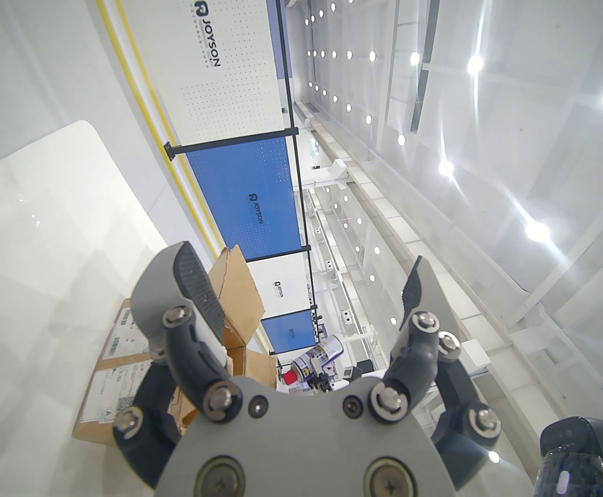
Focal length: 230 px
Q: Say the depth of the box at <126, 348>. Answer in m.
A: 0.359m
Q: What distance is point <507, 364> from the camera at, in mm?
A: 6114mm
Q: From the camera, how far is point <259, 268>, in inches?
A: 122.2in
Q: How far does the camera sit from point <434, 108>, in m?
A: 7.583m
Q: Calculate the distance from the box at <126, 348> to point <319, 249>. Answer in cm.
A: 1064.2cm
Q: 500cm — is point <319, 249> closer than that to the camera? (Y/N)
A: N
